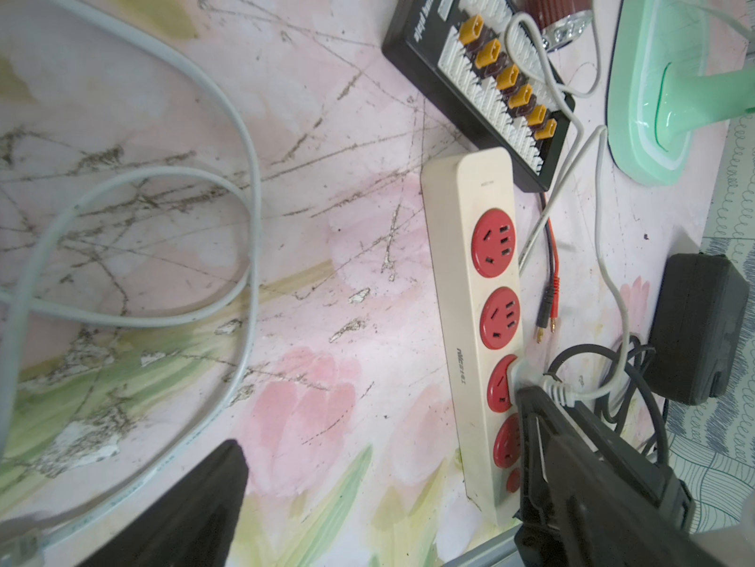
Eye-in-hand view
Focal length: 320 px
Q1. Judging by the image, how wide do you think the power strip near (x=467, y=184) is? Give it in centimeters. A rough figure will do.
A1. I'd say 5 centimeters.

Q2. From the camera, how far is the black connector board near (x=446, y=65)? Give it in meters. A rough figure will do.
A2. I'd estimate 0.16 meters.

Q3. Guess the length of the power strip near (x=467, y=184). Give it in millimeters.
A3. That's around 244 millimeters.

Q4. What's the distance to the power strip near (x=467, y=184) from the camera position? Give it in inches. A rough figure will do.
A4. Around 7 inches.

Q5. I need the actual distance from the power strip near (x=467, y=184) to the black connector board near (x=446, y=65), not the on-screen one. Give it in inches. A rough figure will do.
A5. They're about 2 inches apart.

